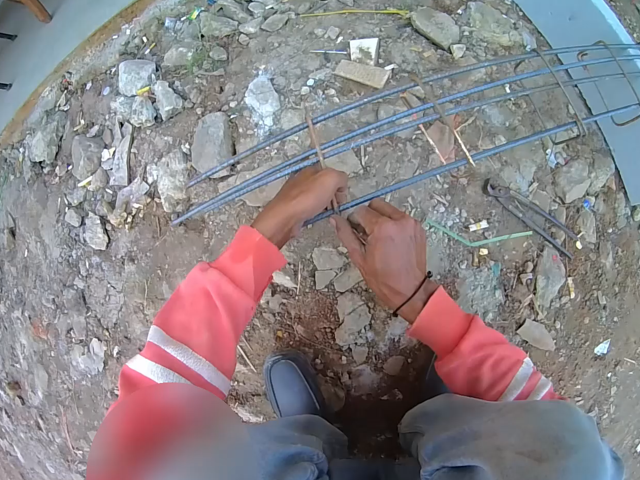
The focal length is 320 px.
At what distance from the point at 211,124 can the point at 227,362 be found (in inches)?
18.06

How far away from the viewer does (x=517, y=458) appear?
0.11m

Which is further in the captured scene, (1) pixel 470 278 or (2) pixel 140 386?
(1) pixel 470 278

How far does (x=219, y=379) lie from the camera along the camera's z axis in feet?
0.91

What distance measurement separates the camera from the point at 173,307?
28.7 cm

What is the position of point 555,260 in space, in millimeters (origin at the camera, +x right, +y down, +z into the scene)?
(466, 29, 499)

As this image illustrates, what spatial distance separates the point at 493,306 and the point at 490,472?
1.526ft

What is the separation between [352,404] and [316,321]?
0.18m

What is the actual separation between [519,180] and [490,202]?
0.09 m

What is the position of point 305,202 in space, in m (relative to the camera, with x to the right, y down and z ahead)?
(-0.016, -0.040, 0.339)

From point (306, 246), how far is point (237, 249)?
24.2cm

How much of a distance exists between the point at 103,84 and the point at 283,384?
0.93m

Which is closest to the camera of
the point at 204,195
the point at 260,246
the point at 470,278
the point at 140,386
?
the point at 140,386

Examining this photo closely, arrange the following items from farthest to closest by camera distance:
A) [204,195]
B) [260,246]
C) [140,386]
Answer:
[204,195] → [260,246] → [140,386]

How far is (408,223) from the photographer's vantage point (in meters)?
0.34

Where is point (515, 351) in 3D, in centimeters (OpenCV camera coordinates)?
(23.4, 12.5, 30.7)

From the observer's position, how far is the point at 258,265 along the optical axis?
324 millimetres

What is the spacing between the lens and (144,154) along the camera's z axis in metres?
0.64

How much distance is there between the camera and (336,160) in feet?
1.81

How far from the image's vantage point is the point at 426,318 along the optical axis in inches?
12.81

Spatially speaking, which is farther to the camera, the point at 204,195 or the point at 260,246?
the point at 204,195

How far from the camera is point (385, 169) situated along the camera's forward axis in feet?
1.78
